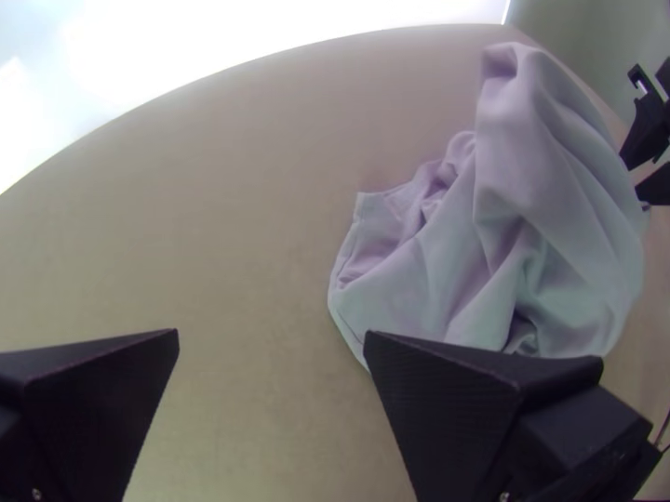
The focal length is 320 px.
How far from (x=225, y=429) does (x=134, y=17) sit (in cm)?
63.4

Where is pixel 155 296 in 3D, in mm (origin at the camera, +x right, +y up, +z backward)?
(-150, -39, -239)

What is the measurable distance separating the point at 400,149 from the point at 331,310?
18.8cm

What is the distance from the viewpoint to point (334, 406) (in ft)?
0.698

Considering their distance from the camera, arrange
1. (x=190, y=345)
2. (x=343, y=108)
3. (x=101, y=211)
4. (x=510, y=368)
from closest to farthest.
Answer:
1. (x=510, y=368)
2. (x=190, y=345)
3. (x=101, y=211)
4. (x=343, y=108)

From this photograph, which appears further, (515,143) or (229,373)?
(229,373)

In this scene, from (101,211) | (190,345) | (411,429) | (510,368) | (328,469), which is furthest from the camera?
(101,211)

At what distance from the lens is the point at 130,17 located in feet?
1.200

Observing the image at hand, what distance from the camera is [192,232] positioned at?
268 millimetres

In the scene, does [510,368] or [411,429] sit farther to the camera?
[411,429]

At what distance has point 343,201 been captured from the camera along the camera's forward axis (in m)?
0.291

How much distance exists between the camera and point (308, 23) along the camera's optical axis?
19.68 inches

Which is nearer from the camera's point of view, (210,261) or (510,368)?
(510,368)

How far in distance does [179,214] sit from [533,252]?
28.8 centimetres

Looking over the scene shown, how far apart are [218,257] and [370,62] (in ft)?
1.144

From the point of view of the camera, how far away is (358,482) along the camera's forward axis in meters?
0.188

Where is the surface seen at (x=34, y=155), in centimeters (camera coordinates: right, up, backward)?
(-61.5, 21.4, -43.0)

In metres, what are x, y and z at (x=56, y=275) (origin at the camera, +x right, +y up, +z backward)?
(-0.283, -0.025, -0.237)

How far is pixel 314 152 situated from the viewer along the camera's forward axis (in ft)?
1.035

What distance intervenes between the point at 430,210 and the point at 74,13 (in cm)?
61.9

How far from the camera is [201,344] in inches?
8.88

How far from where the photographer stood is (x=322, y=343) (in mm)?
233

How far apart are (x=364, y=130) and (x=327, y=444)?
0.302m
